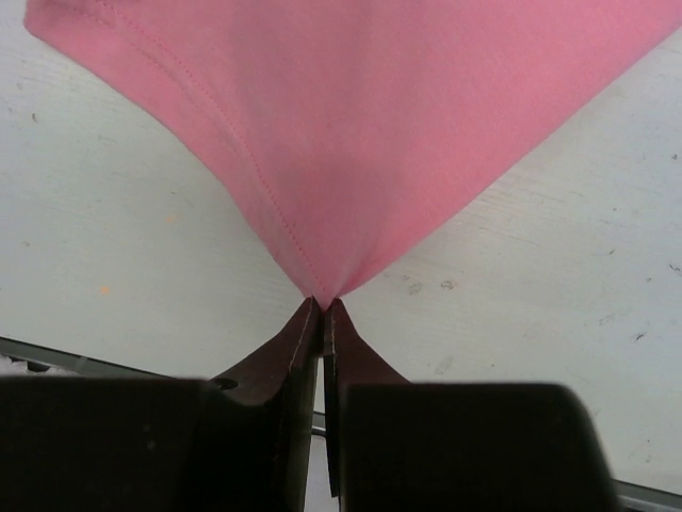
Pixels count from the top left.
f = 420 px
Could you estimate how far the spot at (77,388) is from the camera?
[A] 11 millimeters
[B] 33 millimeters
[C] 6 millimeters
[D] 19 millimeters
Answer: B
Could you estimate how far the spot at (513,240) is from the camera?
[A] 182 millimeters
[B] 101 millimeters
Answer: A
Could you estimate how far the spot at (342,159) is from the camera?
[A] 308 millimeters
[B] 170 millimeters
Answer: B
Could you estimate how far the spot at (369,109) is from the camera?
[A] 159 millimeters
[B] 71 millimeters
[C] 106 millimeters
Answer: A
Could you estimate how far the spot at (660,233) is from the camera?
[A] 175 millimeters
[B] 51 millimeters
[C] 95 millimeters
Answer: A
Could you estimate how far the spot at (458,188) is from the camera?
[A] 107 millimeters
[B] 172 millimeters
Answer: B
